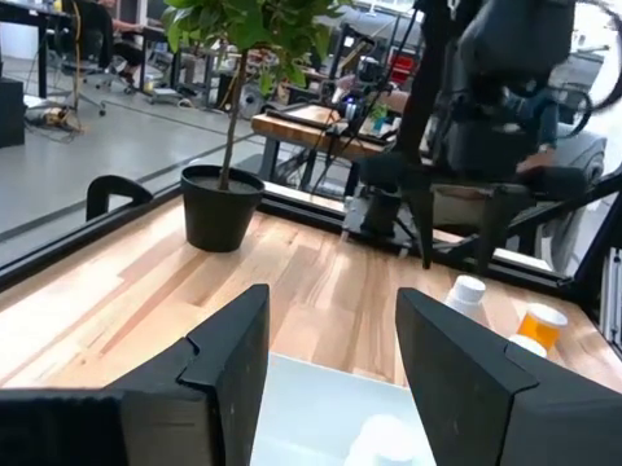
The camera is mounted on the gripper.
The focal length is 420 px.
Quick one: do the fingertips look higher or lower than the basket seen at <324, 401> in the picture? higher
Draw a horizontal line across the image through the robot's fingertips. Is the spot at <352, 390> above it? no
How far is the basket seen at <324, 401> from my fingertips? around 230 millimeters
